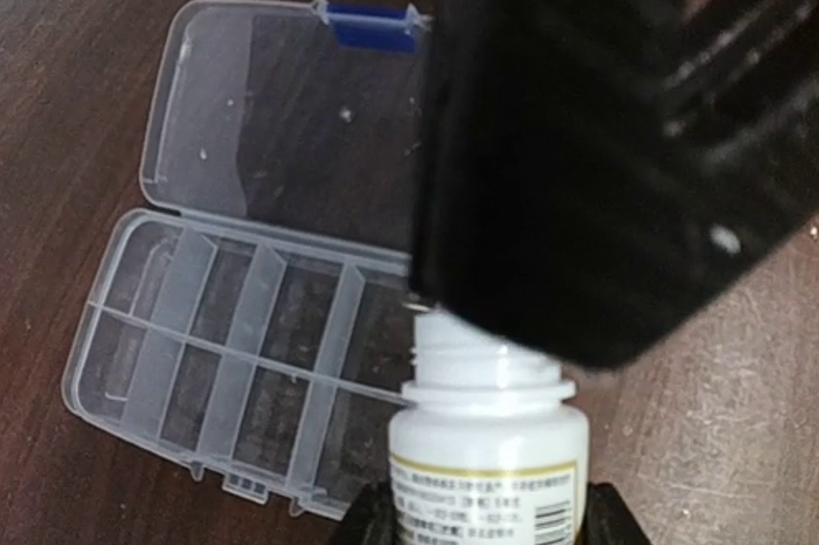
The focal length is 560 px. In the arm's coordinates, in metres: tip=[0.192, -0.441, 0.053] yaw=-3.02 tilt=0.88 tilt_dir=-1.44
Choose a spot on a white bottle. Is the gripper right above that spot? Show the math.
White bottle: pixel (487, 443)
Spot straight below the gripper: (488, 512)
Gap right in the image ≈ -0.001 m
Gap up in the image ≈ 0.012 m
Image right, in the arm's axes = (cos(yaw), sin(yaw)) = (cos(-3.02), sin(-3.02)) = (-0.993, -0.121)
Image up, in the arm's axes = (-sin(yaw), cos(yaw)) = (0.121, -0.993)
Move = gap right × image right + gap up × image up = -0.001 × (-0.993, -0.121) + 0.012 × (0.121, -0.993) = (0.002, -0.012) m
Goal = tip + move = (0.192, -0.441) + (0.002, -0.012) = (0.194, -0.453) m
Distance to move = √(0.002² + (-0.012)²) = 0.012 m
Lined up (within 0.02 m)? 0.012 < 0.02, so yes
